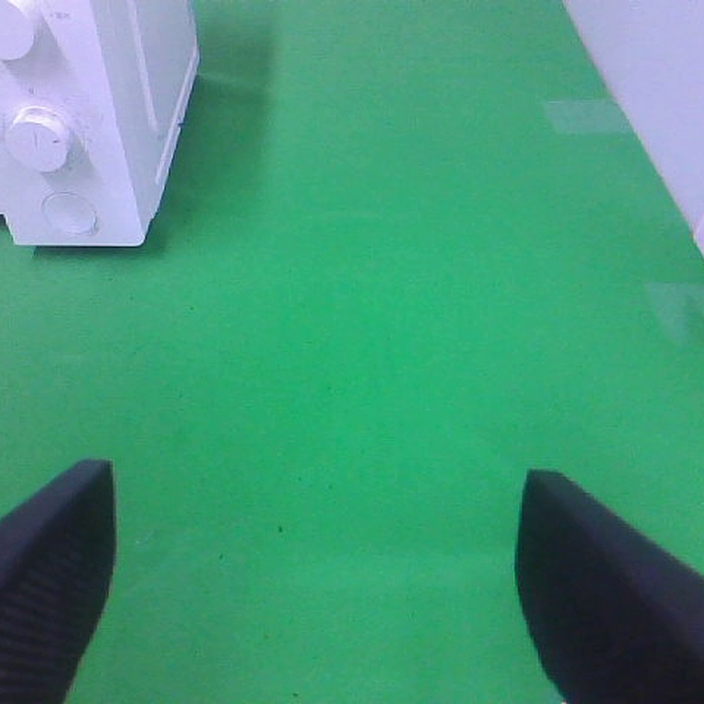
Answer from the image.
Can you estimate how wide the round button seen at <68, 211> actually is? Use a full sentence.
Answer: The estimated width of the round button seen at <68, 211> is 3.4cm.
